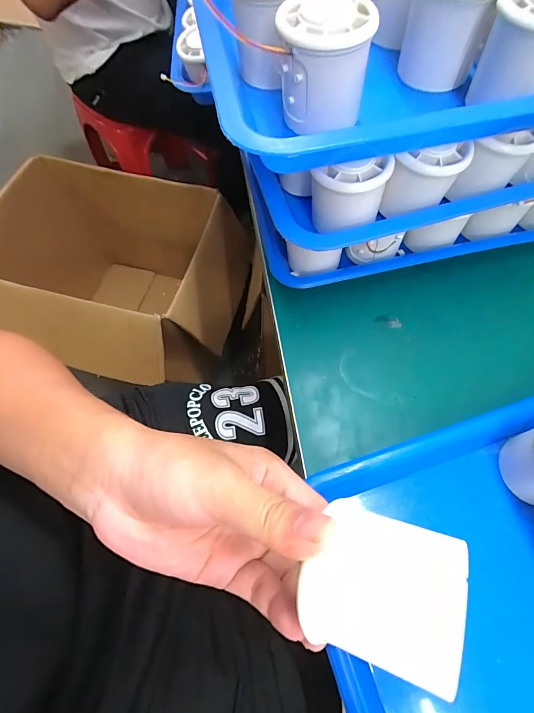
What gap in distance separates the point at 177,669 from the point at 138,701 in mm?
39

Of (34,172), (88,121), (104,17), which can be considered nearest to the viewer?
(104,17)

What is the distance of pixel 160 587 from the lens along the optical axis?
368mm

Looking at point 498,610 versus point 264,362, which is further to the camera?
point 264,362

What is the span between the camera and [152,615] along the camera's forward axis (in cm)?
36.4

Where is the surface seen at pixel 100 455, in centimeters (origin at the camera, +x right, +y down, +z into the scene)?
(-8.8, 5.3, 19.7)

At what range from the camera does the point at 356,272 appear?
0.32 meters

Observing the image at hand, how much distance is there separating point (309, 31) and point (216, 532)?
0.918 feet

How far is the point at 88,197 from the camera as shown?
94.5 centimetres

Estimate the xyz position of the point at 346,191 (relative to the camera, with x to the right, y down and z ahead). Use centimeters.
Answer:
(5.4, -11.1, 23.7)

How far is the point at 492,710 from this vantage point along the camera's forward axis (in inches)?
8.44

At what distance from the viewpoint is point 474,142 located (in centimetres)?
24.0

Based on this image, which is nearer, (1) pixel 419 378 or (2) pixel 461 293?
(1) pixel 419 378

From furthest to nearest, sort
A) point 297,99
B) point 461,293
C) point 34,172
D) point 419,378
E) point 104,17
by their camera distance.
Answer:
point 34,172 → point 104,17 → point 461,293 → point 419,378 → point 297,99

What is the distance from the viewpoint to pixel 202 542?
19.6 cm

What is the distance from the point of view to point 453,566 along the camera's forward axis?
0.14 meters

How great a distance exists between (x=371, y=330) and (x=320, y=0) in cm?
22.7

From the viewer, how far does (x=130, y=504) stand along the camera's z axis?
0.18 meters

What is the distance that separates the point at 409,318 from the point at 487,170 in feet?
0.42

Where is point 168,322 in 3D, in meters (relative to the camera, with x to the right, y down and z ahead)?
(-0.190, -0.068, 0.712)

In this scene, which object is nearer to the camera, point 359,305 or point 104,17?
point 359,305

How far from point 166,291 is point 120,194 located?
354 millimetres

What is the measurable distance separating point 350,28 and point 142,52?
2.674 feet
